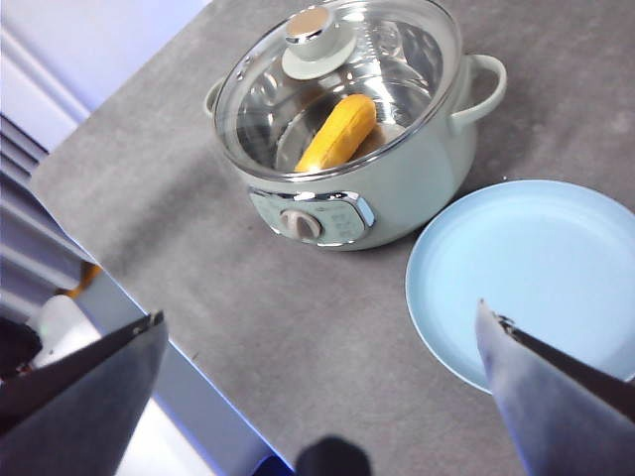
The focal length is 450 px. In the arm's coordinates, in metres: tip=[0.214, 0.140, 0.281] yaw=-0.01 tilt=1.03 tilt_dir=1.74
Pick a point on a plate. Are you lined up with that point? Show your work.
Plate: pixel (536, 279)
Spot straight below the gripper: (426, 473)
Offset right in the image ~ 0.116 m
Offset up in the image ~ 0.142 m
Image right, in the arm's axes = (cos(yaw), sin(yaw)) = (cos(-0.01), sin(-0.01)) = (1.000, -0.010)
Image up, in the arm's axes = (-sin(yaw), cos(yaw)) = (0.010, 1.000)
Move = offset right * image right + offset up * image up = 0.116 * (1.000, -0.010) + 0.142 * (0.010, 1.000) = (0.117, 0.141) m
Goal = tip + move = (0.214, 0.140) + (0.117, 0.141) = (0.331, 0.281) m
Length of the move = sqrt(0.117**2 + 0.141**2) = 0.183 m
Lined up (within 0.02 m)? 0.183 >= 0.02, so no
